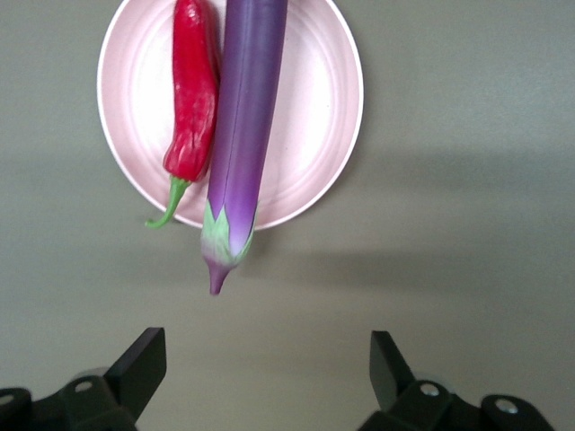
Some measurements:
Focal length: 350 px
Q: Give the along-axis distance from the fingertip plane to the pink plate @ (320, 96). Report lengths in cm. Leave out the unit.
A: 11.8
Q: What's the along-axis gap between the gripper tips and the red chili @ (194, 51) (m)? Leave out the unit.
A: 0.087
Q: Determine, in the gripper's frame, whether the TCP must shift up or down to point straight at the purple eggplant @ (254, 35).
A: up
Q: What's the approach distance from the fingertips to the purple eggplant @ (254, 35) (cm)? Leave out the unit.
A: 6.4
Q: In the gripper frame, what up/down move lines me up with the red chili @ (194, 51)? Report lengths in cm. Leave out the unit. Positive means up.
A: 17.0
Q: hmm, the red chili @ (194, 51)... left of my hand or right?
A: left
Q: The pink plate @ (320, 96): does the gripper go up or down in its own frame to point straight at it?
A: up
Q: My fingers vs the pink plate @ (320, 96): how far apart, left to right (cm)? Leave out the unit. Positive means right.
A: 3.3
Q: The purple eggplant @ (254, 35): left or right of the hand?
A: left
